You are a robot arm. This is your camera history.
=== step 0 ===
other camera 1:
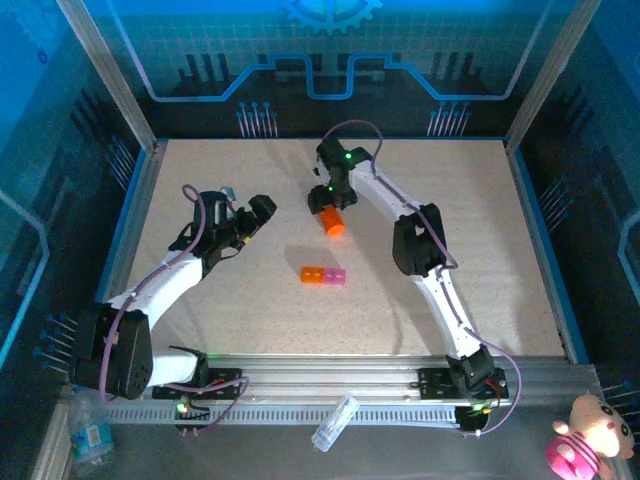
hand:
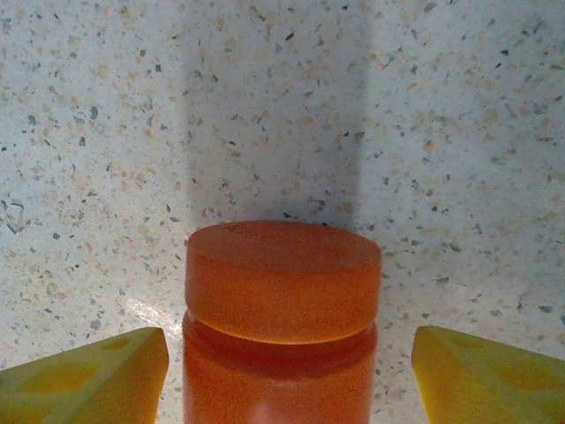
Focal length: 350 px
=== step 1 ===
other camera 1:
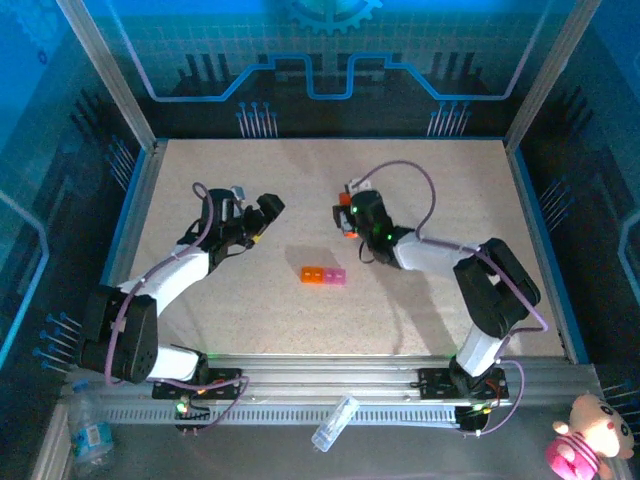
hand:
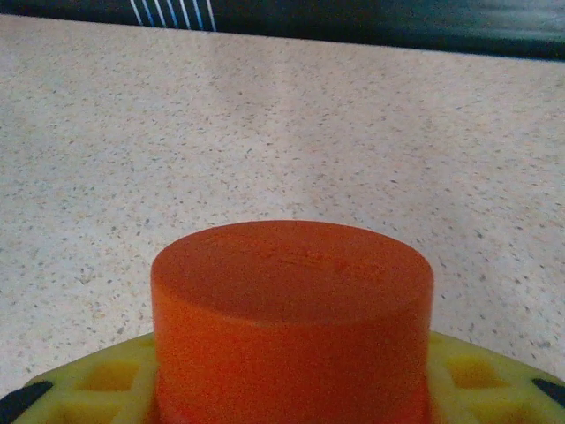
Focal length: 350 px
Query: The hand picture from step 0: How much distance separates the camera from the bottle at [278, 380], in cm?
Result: 7.1 centimeters
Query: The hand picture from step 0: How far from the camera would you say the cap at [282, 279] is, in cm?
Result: 6.8 centimeters
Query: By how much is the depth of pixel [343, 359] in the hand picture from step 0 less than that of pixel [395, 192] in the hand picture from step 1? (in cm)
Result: 18.6 centimeters
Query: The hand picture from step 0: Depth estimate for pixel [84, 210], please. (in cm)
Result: 13.2 centimeters
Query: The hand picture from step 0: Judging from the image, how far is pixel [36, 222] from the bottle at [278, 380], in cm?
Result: 12.2 centimeters
